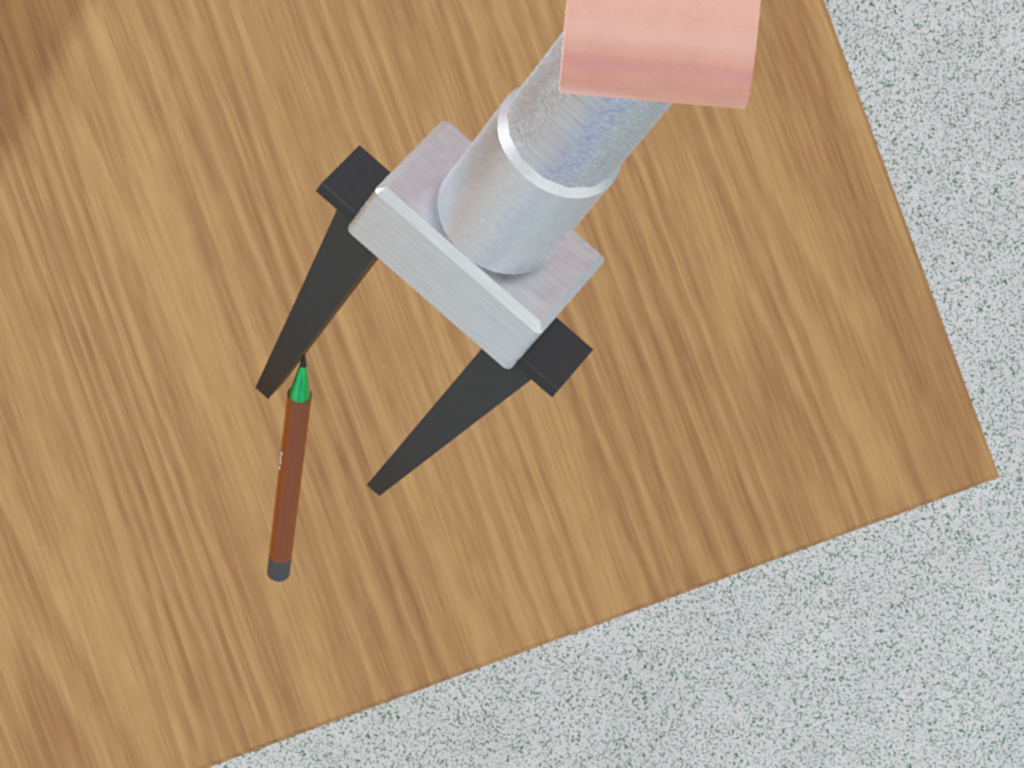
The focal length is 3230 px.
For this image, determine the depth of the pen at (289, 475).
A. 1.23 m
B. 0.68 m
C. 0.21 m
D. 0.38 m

A. 1.23 m

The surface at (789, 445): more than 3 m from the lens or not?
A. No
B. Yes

A. No

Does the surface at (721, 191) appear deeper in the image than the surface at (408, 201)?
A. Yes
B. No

A. Yes

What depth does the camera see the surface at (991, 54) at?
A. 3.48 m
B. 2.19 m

B. 2.19 m

